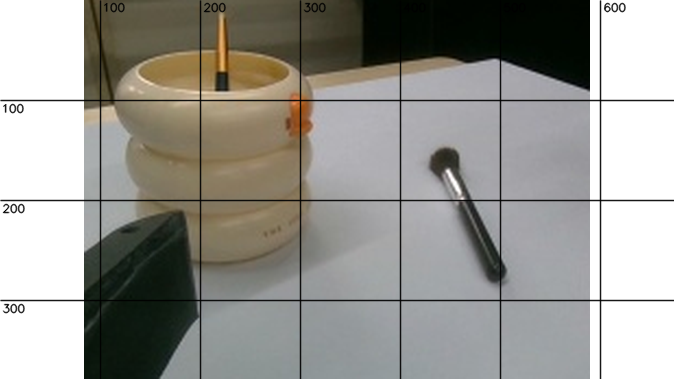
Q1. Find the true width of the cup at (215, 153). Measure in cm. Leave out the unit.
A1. 9.7

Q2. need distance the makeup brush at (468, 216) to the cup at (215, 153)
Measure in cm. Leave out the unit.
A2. 16.8

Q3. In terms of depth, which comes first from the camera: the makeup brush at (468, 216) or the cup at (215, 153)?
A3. cup

